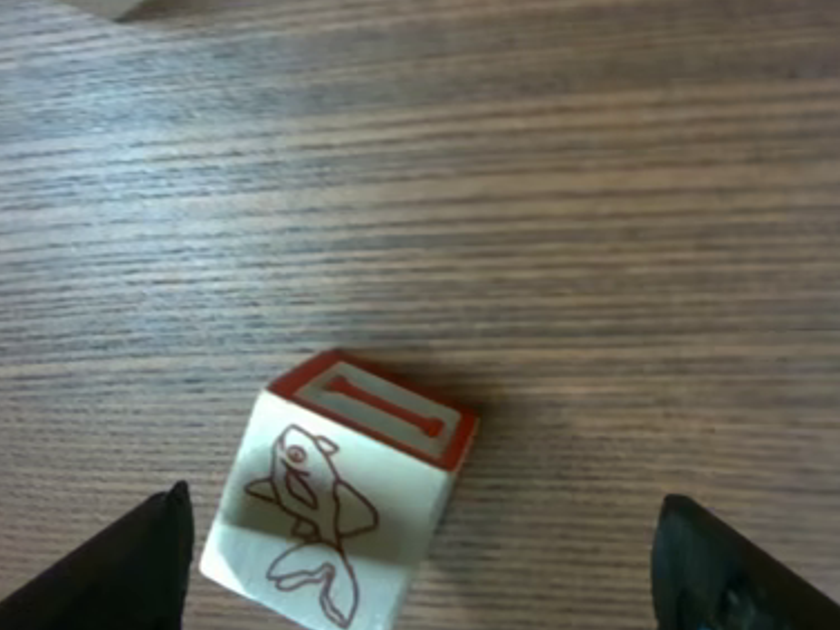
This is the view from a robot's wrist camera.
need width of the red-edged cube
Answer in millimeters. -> 29 mm.
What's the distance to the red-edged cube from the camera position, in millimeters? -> 98 mm.
